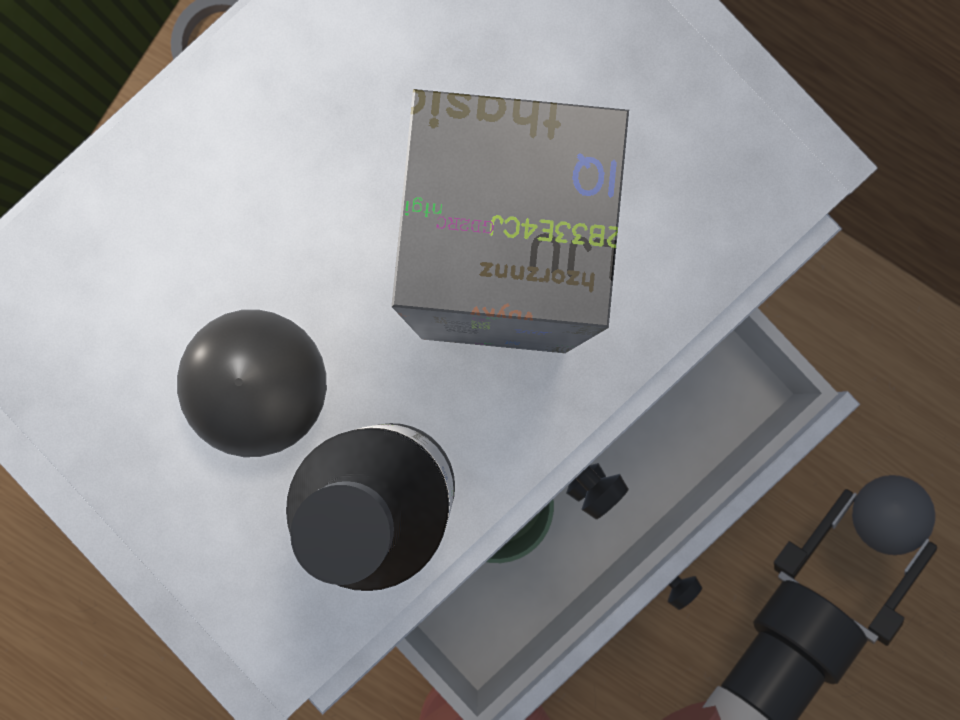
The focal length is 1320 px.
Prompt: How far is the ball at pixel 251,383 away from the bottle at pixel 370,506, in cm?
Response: 18.1

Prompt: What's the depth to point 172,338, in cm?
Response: 63.1

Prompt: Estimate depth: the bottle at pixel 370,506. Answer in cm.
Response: 39.8

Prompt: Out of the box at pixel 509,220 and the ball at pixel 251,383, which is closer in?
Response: box

